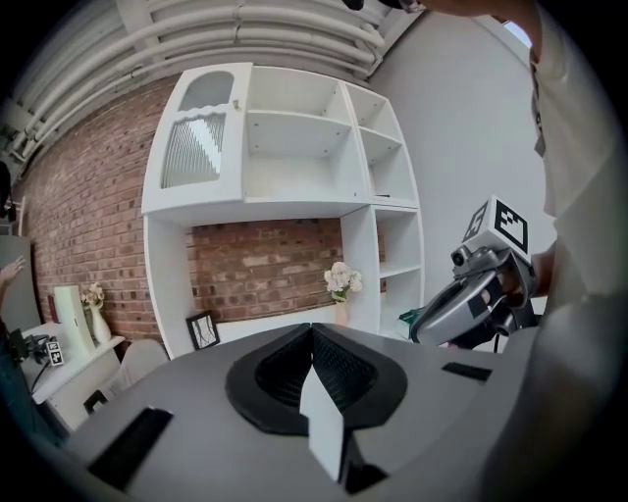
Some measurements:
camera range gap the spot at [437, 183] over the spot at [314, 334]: 588 mm
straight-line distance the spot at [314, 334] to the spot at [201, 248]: 696 mm
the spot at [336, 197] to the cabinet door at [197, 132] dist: 483 mm
